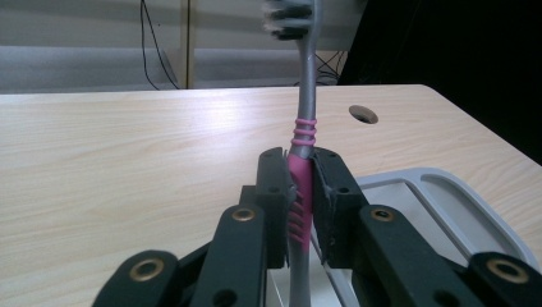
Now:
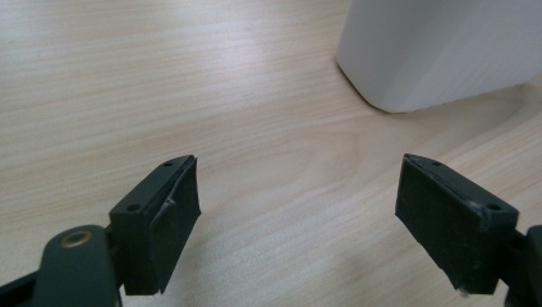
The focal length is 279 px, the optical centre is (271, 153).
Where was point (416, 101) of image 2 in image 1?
out of view
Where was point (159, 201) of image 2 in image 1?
on the gripper
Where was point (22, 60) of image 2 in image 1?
out of view
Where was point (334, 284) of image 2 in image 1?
out of view
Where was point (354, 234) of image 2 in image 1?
out of view
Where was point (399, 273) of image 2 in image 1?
out of view
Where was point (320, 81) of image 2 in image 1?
out of view
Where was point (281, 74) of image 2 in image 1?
out of view
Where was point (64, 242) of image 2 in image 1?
on the gripper
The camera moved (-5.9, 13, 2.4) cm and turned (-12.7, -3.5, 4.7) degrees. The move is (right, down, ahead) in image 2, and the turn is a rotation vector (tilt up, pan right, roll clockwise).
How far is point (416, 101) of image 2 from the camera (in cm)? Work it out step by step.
Match in image 1: out of view, so can't triangulate
Depth ≈ 15.6 cm
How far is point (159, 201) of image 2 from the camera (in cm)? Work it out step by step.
Match in image 1: it moves with the camera, so can't triangulate
Depth ≈ 7.0 cm
